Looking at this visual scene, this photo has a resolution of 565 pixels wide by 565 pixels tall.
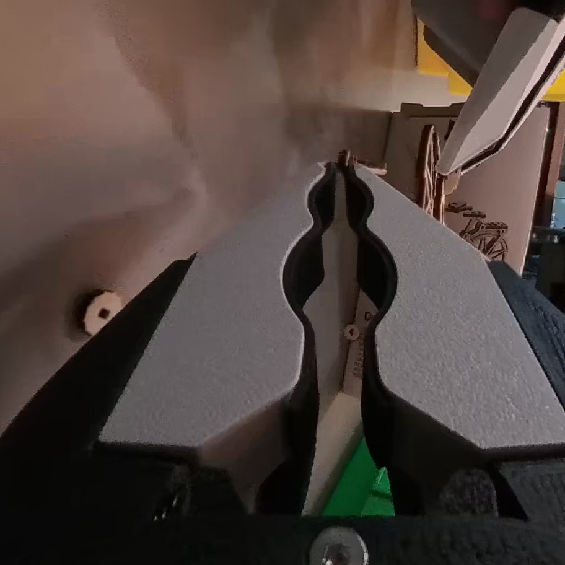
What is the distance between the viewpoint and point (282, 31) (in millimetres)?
167

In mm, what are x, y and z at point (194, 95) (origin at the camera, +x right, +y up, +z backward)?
(-24, 54, -139)

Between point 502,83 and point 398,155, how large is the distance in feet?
0.389

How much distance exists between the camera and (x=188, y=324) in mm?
87

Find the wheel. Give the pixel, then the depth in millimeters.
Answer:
(429, 171), 174 millimeters

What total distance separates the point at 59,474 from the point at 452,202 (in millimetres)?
225

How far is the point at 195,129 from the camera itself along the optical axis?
0.142 metres

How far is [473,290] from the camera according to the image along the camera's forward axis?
0.285 feet

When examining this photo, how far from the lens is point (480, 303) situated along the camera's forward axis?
0.275 feet

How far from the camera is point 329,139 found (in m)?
0.215

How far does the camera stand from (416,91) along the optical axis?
0.308 meters

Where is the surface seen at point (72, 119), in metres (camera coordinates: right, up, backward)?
(-0.044, 0.036, -0.110)

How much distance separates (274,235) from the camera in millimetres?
104
